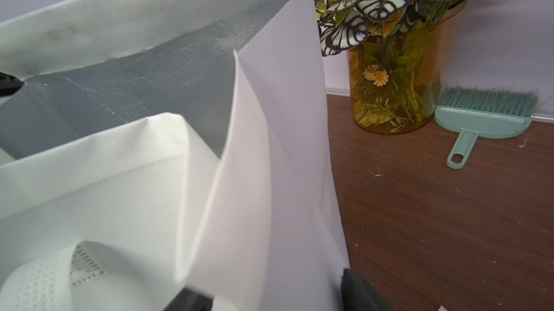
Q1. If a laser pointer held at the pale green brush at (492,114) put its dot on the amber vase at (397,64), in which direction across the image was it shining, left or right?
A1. left

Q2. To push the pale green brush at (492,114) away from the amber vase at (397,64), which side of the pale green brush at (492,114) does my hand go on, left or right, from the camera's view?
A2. left

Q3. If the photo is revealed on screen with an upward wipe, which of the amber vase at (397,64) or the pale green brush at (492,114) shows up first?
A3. the pale green brush

